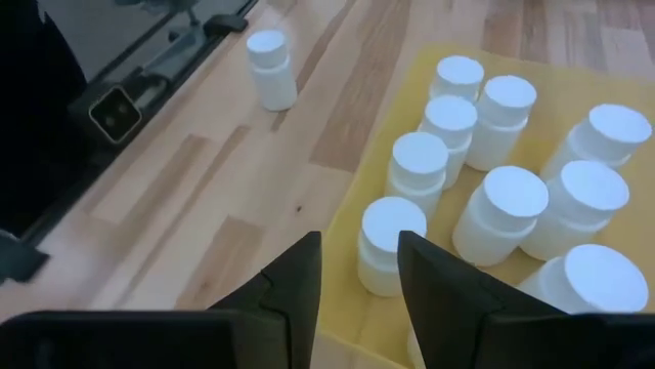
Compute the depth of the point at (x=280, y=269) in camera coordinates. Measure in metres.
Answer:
0.076 metres, roughly.
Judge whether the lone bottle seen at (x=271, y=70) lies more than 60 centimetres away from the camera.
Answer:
nope
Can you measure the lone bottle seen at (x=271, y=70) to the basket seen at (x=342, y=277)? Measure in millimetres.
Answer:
Somewhere around 197 millimetres.
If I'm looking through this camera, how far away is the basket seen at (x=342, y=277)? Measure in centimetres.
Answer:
About 24.1 centimetres from the camera.
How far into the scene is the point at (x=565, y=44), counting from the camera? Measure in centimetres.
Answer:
Approximately 38.3 centimetres.
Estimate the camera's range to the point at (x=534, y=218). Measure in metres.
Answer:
It's 0.186 metres away.
